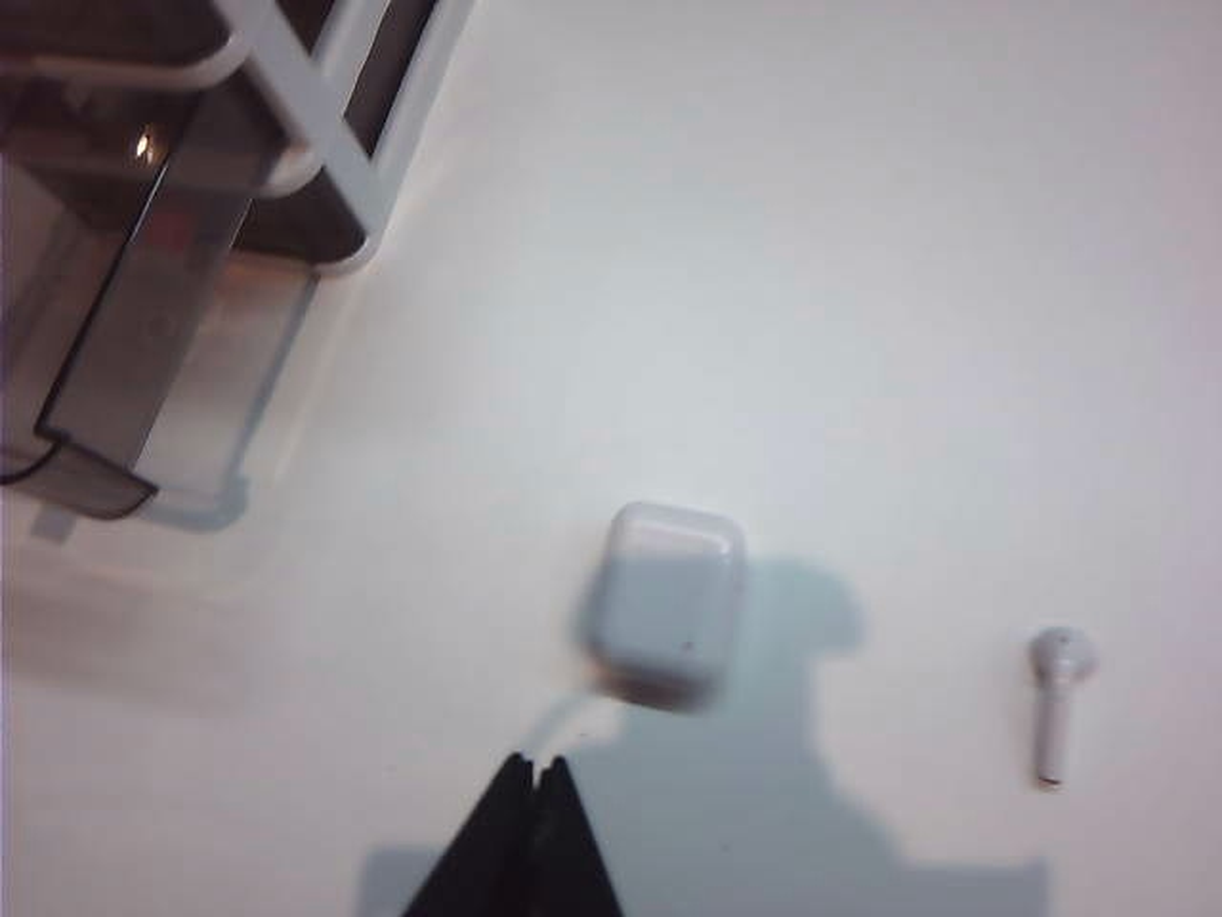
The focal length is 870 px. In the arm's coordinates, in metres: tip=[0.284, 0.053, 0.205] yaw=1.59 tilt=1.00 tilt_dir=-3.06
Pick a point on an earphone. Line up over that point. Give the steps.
Earphone: pixel (1054, 705)
Going straight down, the gripper lands at: (646, 843)
Error right in the picture ≈ 0.120 m
Error up in the picture ≈ 0.040 m
Picture right, in the arm's axes = (cos(yaw), sin(yaw)) = (cos(1.59), sin(1.59)) = (-0.019, 1.000)
Picture up, in the arm's axes = (-sin(yaw), cos(yaw)) = (-1.000, -0.019)
Move = error right * picture right + error up * picture up = 0.120 * (-0.019, 1.000) + 0.040 * (-1.000, -0.019) = (-0.042, 0.119) m
New position = tip + move = (0.284, 0.053) + (-0.042, 0.119) = (0.242, 0.172) m
Distance to move = sqrt((-0.042)^2 + 0.119^2) = 0.126 m
Lined up to begin with (within 0.02 m)? 0.126 >= 0.02, so no
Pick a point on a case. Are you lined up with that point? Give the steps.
Case: pixel (665, 597)
Going straight down, the gripper lands at: (646, 843)
Error right in the picture ≈ 0.006 m
Error up in the picture ≈ 0.067 m
Picture right, in the arm's axes = (cos(yaw), sin(yaw)) = (cos(1.59), sin(1.59)) = (-0.019, 1.000)
Picture up, in the arm's axes = (-sin(yaw), cos(yaw)) = (-1.000, -0.019)
Move = error right * picture right + error up * picture up = 0.006 * (-0.019, 1.000) + 0.067 * (-1.000, -0.019) = (-0.067, 0.005) m
New position = tip + move = (0.284, 0.053) + (-0.067, 0.005) = (0.217, 0.058) m
Distance to move = sqrt((-0.067)^2 + 0.005^2) = 0.067 m
Lined up (within 0.02 m)? 0.067 >= 0.02, so no
